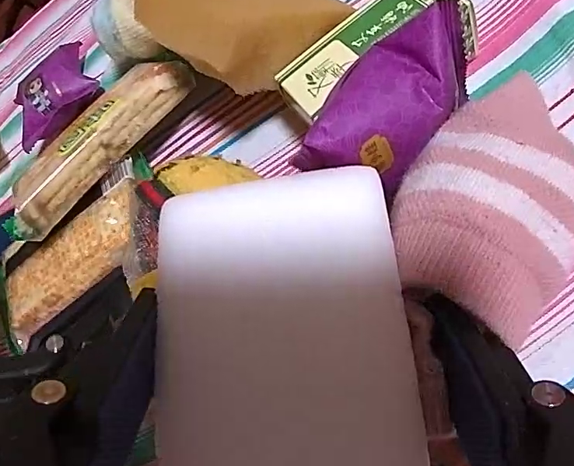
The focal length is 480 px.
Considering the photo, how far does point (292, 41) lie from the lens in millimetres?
156

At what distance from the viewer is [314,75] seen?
0.156 meters

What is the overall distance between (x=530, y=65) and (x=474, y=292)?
0.099 metres

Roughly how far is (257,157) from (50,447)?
14.3cm

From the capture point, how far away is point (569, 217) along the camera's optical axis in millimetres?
105

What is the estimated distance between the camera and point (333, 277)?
10.6 centimetres

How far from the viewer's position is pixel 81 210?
0.196 metres

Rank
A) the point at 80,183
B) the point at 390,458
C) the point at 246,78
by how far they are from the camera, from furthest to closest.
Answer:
the point at 80,183
the point at 246,78
the point at 390,458

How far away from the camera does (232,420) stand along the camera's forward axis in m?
0.096

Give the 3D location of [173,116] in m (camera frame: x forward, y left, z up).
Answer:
(0.216, 0.054, 0.054)

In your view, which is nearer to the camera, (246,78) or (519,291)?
(519,291)

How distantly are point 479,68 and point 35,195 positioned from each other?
181 millimetres

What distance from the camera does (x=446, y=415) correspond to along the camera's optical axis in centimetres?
9.7

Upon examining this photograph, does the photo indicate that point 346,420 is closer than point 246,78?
Yes

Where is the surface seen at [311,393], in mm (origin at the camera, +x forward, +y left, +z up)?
(97, -5, -34)

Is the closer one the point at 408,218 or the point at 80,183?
the point at 408,218

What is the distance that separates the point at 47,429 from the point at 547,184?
0.400 feet

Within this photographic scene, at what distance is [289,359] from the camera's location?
100 mm

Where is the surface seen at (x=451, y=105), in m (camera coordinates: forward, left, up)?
(0.123, -0.046, 0.034)

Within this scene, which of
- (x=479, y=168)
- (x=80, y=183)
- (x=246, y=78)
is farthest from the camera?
(x=80, y=183)

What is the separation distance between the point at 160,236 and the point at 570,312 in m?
0.119

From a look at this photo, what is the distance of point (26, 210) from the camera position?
17.5 cm

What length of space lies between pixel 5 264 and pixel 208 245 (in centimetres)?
14.9
